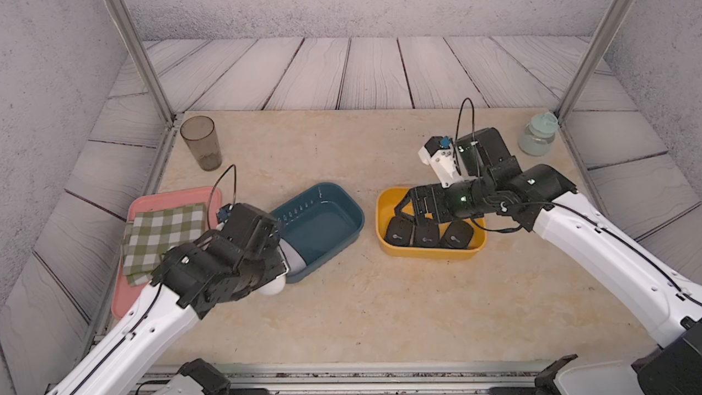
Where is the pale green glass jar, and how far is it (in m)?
(535, 140), 1.091 m
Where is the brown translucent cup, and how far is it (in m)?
(198, 132), 1.020 m
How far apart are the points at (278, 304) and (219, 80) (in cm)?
64.8
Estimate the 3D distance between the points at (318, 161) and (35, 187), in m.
0.62
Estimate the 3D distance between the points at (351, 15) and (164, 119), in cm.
64.7
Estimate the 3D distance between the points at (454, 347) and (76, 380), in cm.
65.4
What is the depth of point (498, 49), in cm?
111.3
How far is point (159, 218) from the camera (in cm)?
100.6
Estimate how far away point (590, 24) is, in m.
1.05
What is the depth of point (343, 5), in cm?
102.2
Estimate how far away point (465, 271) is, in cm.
92.4
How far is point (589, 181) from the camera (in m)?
1.14
